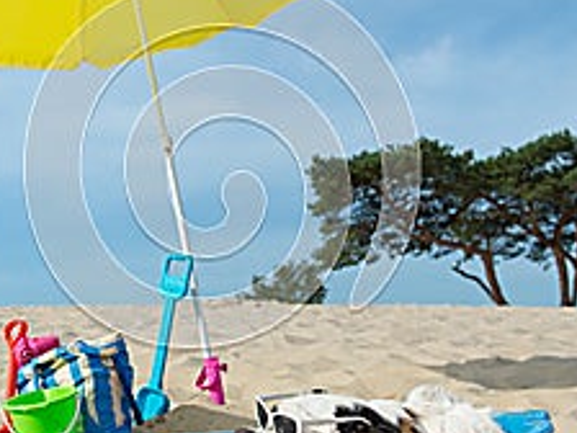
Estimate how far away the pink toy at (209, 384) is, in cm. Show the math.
Edge pixels: (216, 355), (214, 403)
Physical size ≈ 19.7 cm
Apparent size = √((216 − 214)² + (403 − 355)²) = 48 px
Focal length ≈ 1010 px
Distance from the camera = focal length × physical size / apparent size = 1010 × 19.7 / 48 = 414.5 cm
